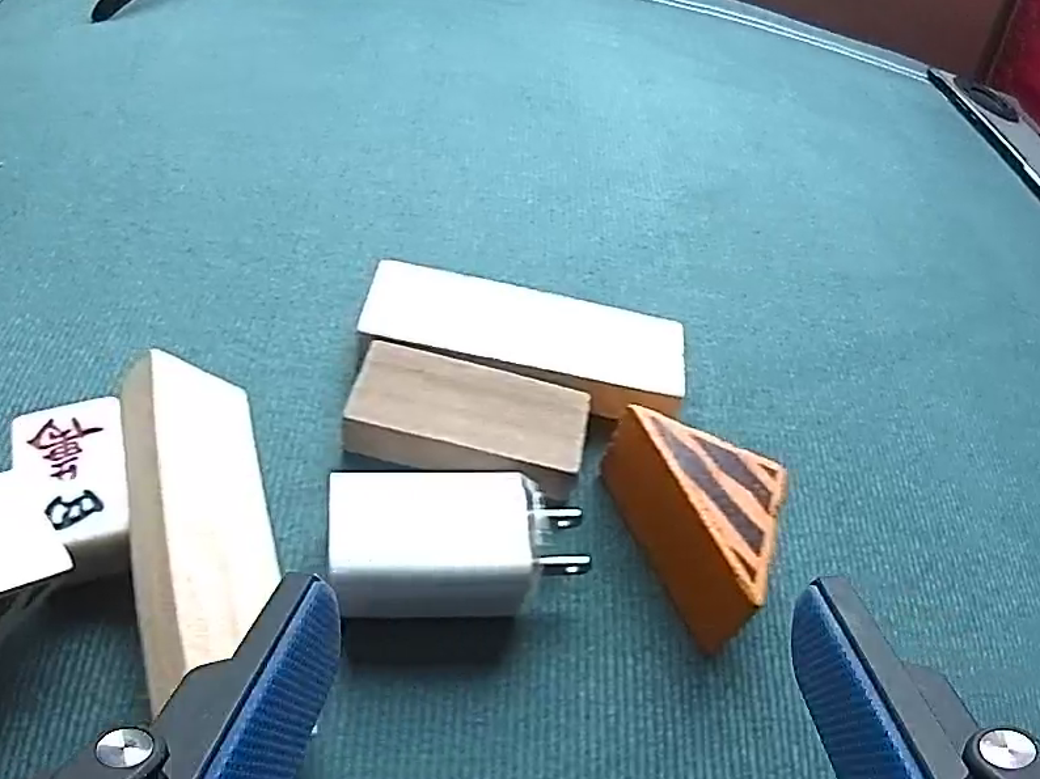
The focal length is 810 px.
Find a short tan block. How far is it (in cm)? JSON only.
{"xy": [465, 411], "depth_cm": 20.1}
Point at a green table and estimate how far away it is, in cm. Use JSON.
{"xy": [558, 113], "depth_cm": 34.1}
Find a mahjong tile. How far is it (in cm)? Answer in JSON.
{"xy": [72, 482], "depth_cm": 15.3}
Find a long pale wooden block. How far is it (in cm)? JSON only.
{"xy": [193, 517], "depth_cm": 15.1}
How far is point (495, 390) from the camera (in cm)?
20.7
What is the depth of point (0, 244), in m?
0.221
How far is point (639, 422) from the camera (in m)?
0.191
